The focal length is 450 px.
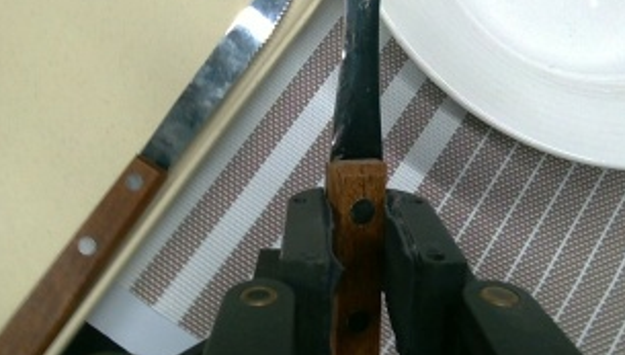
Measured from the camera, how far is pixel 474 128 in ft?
0.612

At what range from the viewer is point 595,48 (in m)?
0.188

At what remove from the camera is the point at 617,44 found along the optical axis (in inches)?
7.43

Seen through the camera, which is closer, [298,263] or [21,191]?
[298,263]

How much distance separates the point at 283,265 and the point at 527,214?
0.465ft

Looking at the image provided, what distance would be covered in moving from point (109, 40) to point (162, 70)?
2.5 cm

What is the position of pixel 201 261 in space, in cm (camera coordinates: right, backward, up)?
(-4.2, -16.9, -3.2)

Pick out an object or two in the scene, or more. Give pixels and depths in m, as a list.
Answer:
- wood-handled knife [140, 173]: 0.161 m
- fork [355, 97]: 0.094 m
- plate [599, 46]: 0.189 m
- striped placemat [599, 251]: 0.180 m

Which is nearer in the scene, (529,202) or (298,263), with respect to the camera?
(298,263)

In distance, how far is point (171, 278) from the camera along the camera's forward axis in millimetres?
167

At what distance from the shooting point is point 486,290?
0.071 m

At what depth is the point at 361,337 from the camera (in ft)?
0.306

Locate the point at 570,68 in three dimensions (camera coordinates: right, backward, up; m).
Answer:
(0.106, -0.183, 0.045)

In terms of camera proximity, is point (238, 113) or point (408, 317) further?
point (238, 113)

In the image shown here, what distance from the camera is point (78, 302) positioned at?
15.4cm

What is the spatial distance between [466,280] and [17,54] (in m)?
0.188

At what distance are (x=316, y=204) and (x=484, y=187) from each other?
11.1 cm

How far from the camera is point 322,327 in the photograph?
0.242 feet
